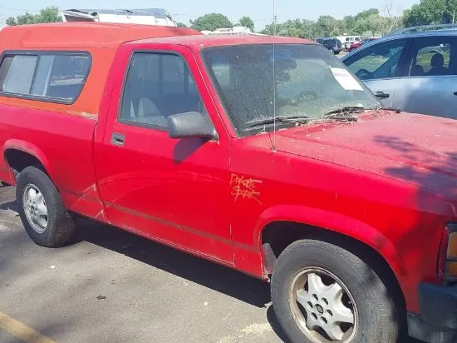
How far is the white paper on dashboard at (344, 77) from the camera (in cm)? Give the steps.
Edge pixels: (333, 67), (357, 90)
Real size ≈ 26.4 cm
Size in the image = √((357 − 333)² + (90 − 67)²) = 33 px
Focal length ≈ 580 px
Distance = focal length × real size ÷ size in the image = 580 × 26.4 ÷ 33 = 464.0 cm
